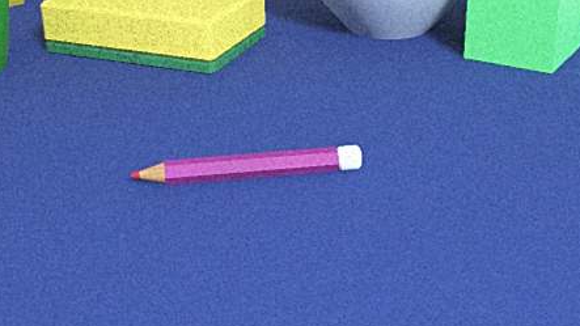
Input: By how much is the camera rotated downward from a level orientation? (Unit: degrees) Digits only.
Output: 26
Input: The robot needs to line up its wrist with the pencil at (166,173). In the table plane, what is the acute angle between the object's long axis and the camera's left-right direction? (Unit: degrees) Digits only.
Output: 8
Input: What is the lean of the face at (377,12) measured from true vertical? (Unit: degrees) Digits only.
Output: 39
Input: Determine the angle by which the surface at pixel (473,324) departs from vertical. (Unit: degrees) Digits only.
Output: 90
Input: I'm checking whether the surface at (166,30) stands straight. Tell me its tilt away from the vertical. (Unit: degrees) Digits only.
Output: 0
